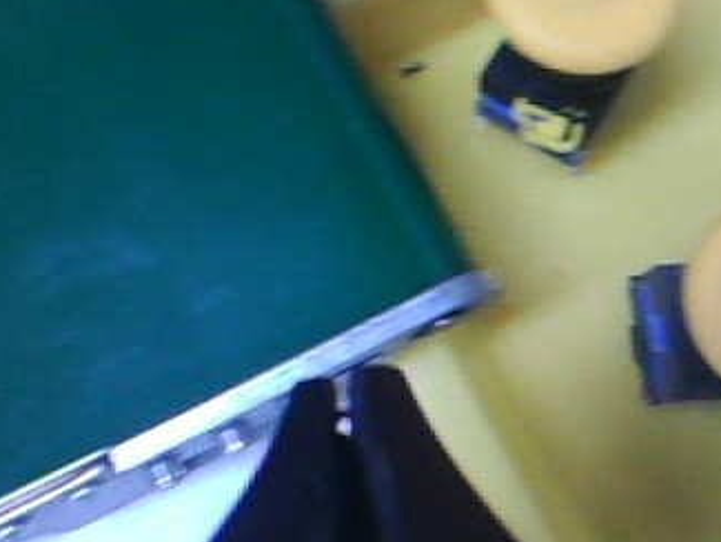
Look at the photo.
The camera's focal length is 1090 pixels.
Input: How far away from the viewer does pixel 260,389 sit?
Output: 203 millimeters
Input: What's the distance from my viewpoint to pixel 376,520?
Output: 87 millimeters
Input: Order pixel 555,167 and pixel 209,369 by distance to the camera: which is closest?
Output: pixel 209,369
